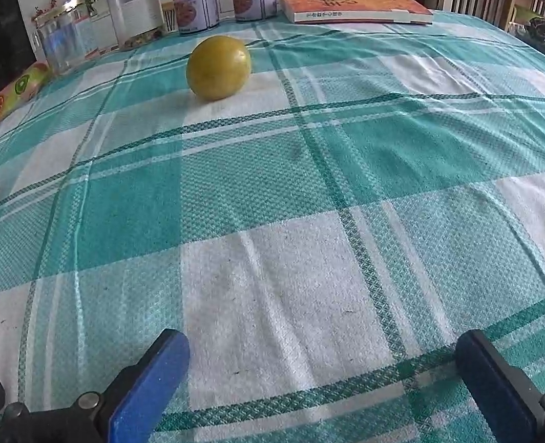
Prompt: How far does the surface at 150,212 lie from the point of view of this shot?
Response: 15.8 cm

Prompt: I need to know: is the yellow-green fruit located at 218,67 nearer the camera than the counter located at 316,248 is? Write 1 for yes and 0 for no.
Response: 0

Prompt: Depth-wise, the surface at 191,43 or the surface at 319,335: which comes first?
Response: The surface at 319,335

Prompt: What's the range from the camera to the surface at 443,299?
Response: 10.8 cm

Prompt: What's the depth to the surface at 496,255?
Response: 11.5 cm

